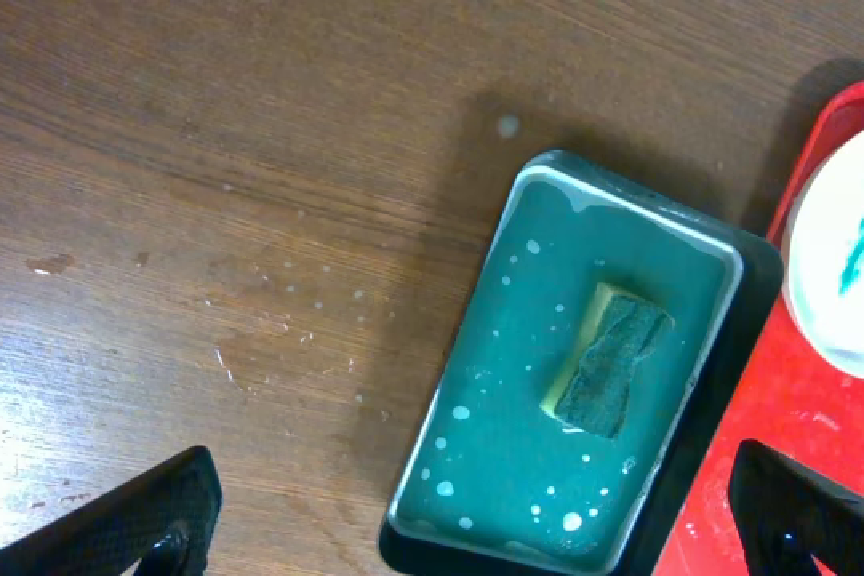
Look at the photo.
1. What's the z-distance of the sponge at (615,360) from the camera?
a) 13.6 inches b) 8.7 inches
a
2. Sideways adjustment for the sponge at (615,360)?
a) right by 3.6 inches b) left by 3.6 inches
a
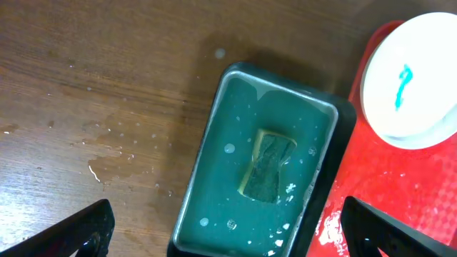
3. What's the z-distance of the white plate at (410,78) from the camera?
a) 28.7 inches b) 60.1 inches c) 125.7 inches d) 13.7 inches
d
4. Sideways adjustment for the white plate at (410,78)?
a) right by 10.8 inches b) left by 10.8 inches
a
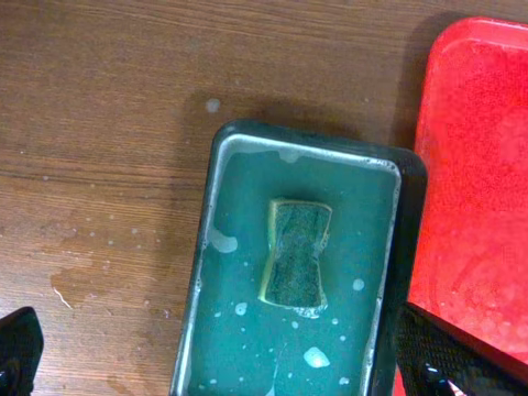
5. What's the z-distance of the worn sponge at (295,253) from the camera?
a) 8.1 inches b) 5.2 inches c) 12.8 inches d) 3.3 inches
c
6. Sideways adjustment for the worn sponge at (295,253)?
a) left by 2.7 inches b) right by 2.7 inches
b
